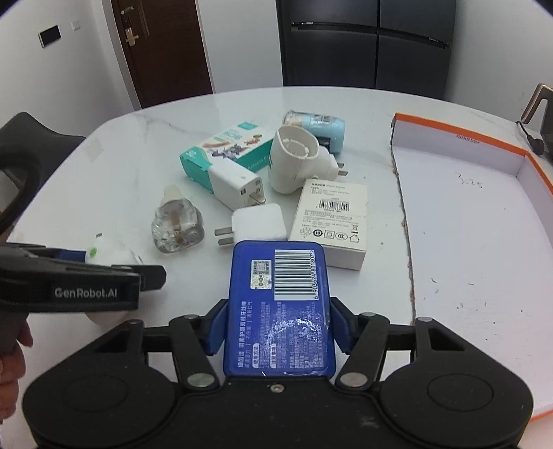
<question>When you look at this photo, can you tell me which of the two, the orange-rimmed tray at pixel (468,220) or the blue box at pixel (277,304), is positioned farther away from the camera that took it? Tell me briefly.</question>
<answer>My answer is the orange-rimmed tray.</answer>
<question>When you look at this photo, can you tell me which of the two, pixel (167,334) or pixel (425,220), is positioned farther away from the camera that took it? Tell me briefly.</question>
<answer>My answer is pixel (425,220).</answer>
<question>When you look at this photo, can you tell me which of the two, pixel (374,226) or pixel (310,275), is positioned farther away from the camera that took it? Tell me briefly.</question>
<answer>My answer is pixel (374,226).</answer>
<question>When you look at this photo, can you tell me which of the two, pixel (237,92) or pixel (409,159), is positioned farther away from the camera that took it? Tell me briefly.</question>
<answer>My answer is pixel (237,92).</answer>
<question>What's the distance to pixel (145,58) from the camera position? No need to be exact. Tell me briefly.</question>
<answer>173 cm.</answer>
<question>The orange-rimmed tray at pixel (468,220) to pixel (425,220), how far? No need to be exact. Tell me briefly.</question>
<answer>Roughly 6 cm.</answer>
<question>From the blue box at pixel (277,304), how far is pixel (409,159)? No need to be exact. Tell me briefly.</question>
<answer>I get 27 cm.</answer>
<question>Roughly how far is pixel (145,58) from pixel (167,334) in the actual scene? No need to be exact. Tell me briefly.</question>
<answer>My estimate is 248 cm.</answer>
